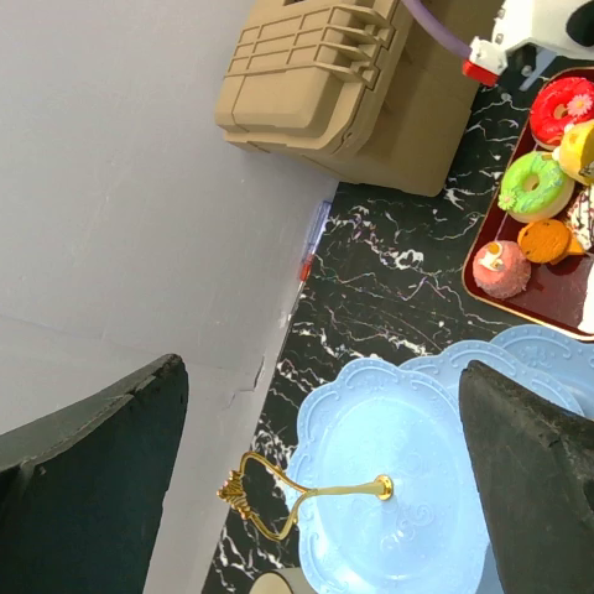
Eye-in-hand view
Question: Looking at this image, would you say the red donut located at (567, 105) sits within 0.7 m of the gripper's fingertips in a direct line? True or false?
Answer: true

Question: Keeping the gripper fixed, which way in the image must the pink donut located at (501, 269) be moved to line up with it: left or right?
Answer: left

Question: Which horizontal side of the robot's hand does the dark red tray located at (581, 291) occupy in the photo?
Answer: right

Question: To get the dark red tray located at (581, 291) onto the red donut located at (567, 105), is the required image direction down or up?
Answer: up

Question: In screen terms, is the red donut located at (567, 105) up or down from the pink donut located at (501, 269)?
Answer: up

